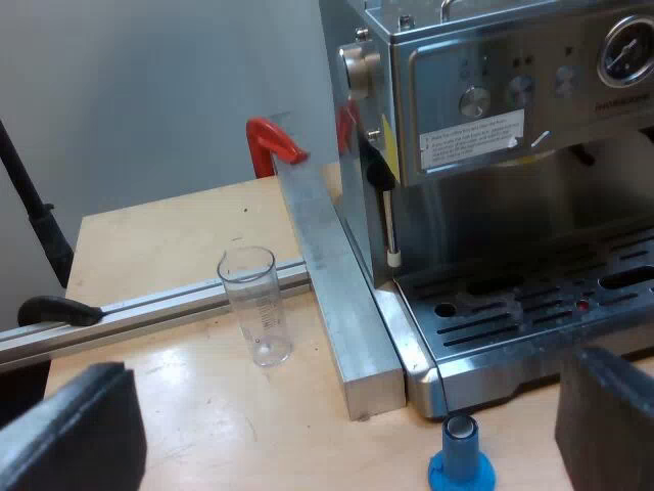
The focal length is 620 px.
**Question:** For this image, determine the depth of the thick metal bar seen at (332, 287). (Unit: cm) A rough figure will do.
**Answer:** 61

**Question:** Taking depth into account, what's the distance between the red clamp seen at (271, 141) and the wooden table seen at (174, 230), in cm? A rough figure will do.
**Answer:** 18

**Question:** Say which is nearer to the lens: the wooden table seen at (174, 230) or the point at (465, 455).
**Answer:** point at (465, 455)

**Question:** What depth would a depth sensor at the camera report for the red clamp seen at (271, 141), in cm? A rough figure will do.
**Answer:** 85

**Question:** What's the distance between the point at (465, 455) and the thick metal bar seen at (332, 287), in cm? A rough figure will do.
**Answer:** 22

